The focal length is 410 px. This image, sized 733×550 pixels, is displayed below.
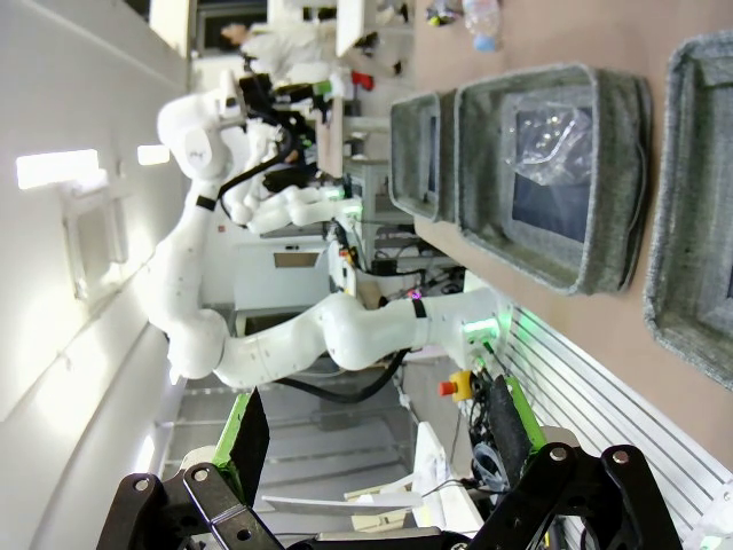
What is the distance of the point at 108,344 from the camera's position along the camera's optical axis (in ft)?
8.86

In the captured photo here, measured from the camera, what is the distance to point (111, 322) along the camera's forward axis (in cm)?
280.6

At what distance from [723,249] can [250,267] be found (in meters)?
4.99

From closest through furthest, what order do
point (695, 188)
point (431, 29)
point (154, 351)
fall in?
point (695, 188), point (431, 29), point (154, 351)

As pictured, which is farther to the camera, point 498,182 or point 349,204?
point 349,204

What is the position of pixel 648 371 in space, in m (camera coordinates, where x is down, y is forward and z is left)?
(0.085, 0.343, -0.279)

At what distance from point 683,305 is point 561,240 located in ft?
0.71

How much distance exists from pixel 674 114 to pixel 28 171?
258.6 centimetres

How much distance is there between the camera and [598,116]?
0.30 metres

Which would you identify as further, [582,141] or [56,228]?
[56,228]

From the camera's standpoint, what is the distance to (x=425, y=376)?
12.282 feet

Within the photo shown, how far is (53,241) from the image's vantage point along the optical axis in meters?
2.02

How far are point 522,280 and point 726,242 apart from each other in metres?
0.34

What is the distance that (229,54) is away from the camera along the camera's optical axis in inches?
195.99

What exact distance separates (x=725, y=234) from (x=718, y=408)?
14.5 centimetres

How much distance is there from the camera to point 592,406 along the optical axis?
610mm

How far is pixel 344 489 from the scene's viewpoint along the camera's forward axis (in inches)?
136.12

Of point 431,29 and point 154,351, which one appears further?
point 154,351

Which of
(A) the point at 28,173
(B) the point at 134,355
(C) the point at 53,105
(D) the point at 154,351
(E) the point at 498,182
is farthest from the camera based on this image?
(D) the point at 154,351

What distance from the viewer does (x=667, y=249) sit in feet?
0.83

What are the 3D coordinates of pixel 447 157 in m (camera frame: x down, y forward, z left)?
(-0.202, 0.637, -0.130)

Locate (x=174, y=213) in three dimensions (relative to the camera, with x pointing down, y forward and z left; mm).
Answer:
(-861, 4683, 2296)

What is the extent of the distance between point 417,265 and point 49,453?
2.43 m
